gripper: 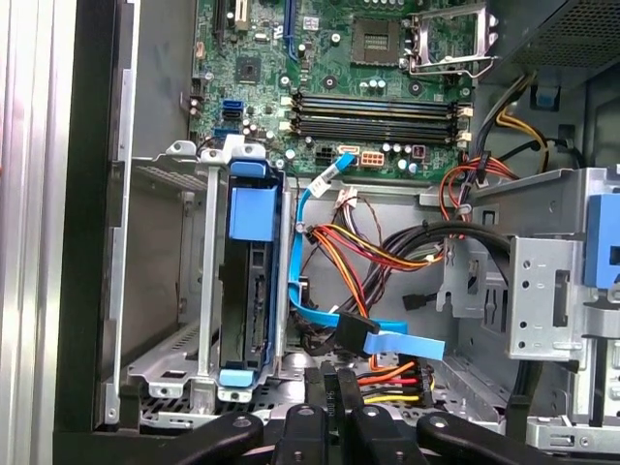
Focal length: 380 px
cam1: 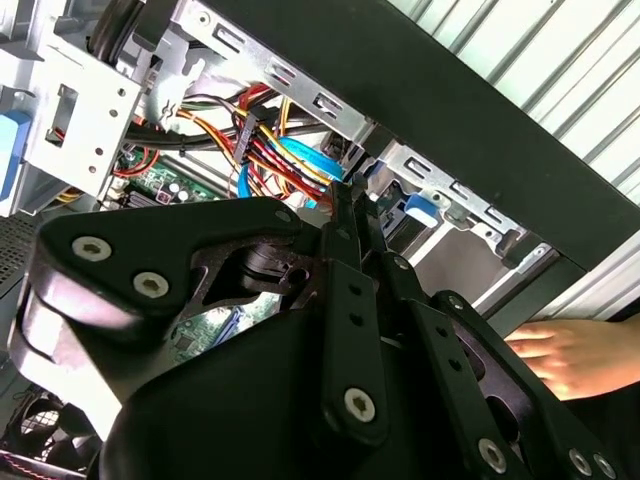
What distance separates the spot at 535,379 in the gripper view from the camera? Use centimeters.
20.4 cm
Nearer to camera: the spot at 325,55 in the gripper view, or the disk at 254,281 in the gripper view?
the disk at 254,281 in the gripper view
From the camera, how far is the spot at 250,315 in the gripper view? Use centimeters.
19.8 cm
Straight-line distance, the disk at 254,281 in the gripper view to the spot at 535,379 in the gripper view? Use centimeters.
16.0 cm
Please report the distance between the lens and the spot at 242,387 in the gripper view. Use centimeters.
19.5 cm
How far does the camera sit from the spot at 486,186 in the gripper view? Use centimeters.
29.7 cm
